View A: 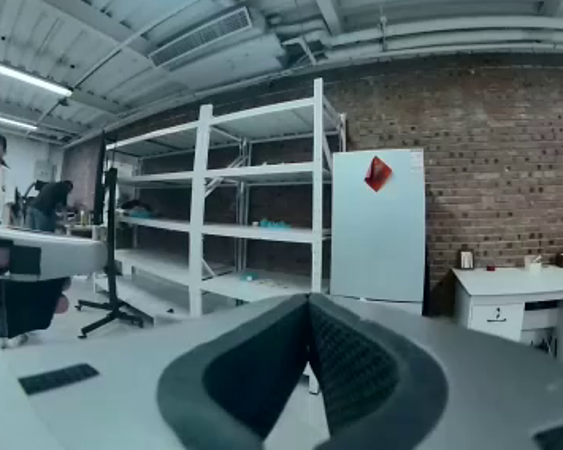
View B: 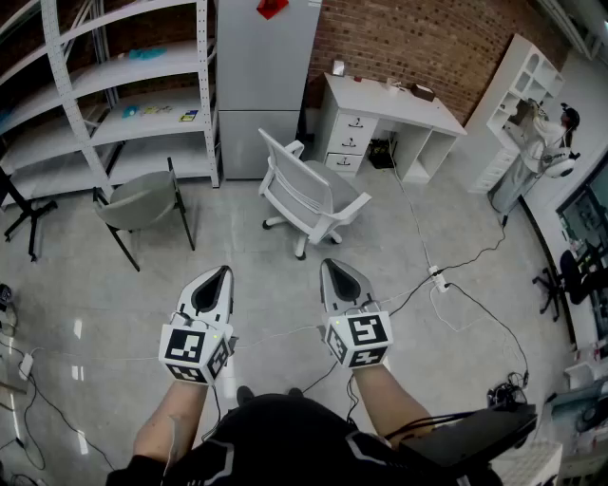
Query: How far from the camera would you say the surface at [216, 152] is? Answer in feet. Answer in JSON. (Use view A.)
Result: {"value_ft": 8}
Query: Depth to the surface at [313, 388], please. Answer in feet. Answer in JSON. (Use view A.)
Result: {"value_ft": 5}
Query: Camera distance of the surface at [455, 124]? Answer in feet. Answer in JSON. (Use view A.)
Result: {"value_ft": 5}
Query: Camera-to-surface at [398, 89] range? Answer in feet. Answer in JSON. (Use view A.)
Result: {"value_ft": 5}
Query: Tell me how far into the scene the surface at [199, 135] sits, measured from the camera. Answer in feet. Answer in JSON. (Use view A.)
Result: {"value_ft": 6}
